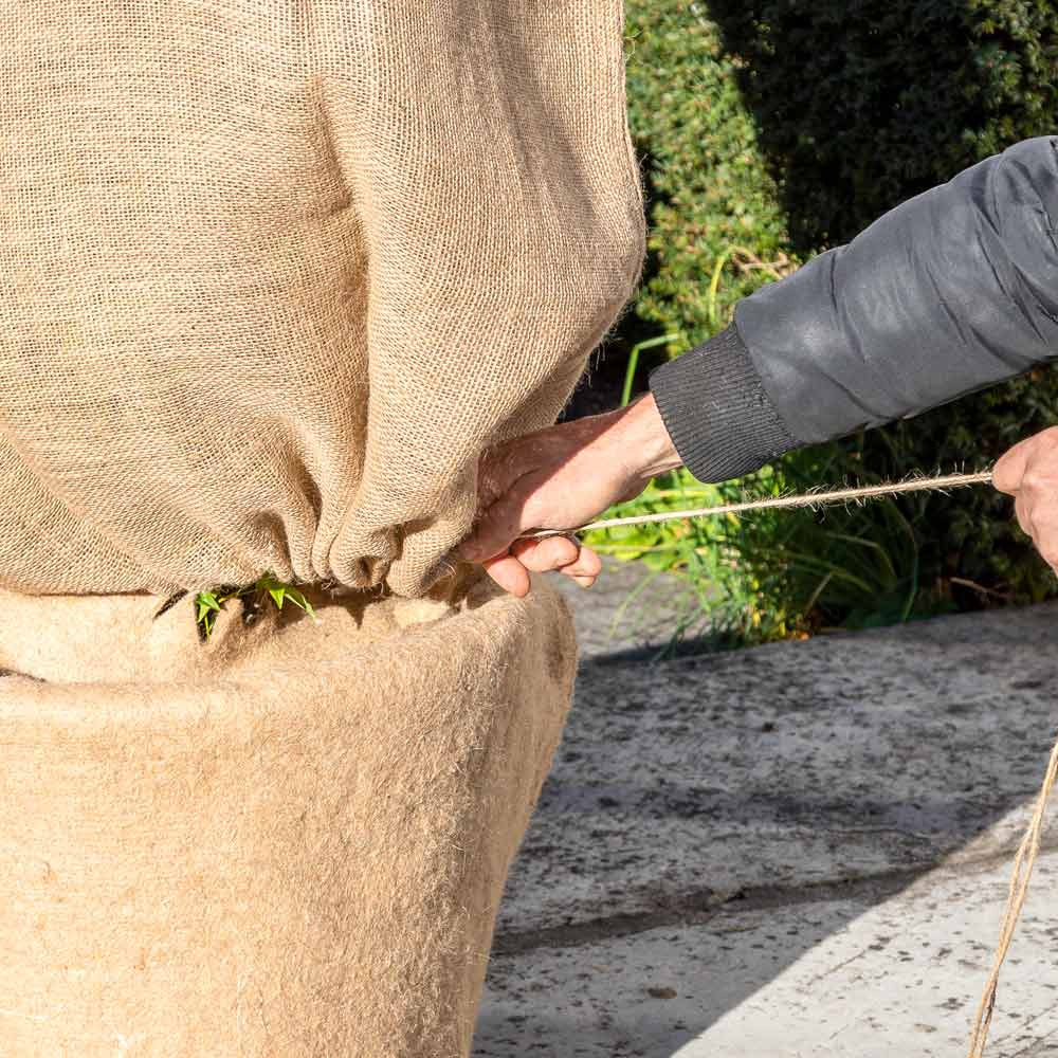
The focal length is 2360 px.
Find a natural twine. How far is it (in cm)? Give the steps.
Location: (784, 502)
Endpoints: (524, 536), (990, 476)
Span in the image = √((990 − 524)² + (536 − 476)²) = 470 px
Real span ≈ 35.3 cm
Distance = focal length × real span ÷ span in the image = 2360 × 35.3 ÷ 470 = 177.3 cm
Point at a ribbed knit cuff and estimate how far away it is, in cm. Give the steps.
Location: (718, 409)
Endpoints: (689, 352), (750, 472)
Span in the image = √((750 − 689)² + (472 − 352)²) = 135 px
Real span ≈ 10.0 cm
Distance = focal length × real span ÷ span in the image = 2360 × 10.0 ÷ 135 = 174.8 cm
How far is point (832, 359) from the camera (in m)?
1.709
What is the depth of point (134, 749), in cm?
153.3
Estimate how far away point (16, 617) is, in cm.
162.8
